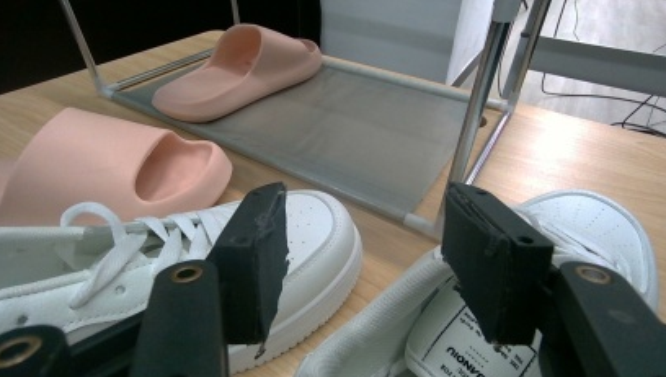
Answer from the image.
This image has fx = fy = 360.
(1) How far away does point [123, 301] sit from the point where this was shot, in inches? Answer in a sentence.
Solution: From the lens, point [123, 301] is about 5.8in away.
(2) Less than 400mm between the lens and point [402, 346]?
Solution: yes
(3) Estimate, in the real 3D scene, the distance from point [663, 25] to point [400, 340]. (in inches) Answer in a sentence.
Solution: The direct distance between point [663, 25] and point [400, 340] works out to 158.1in.
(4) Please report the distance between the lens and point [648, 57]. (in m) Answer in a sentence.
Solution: In camera coordinates, point [648, 57] has a depth of 1.291m.
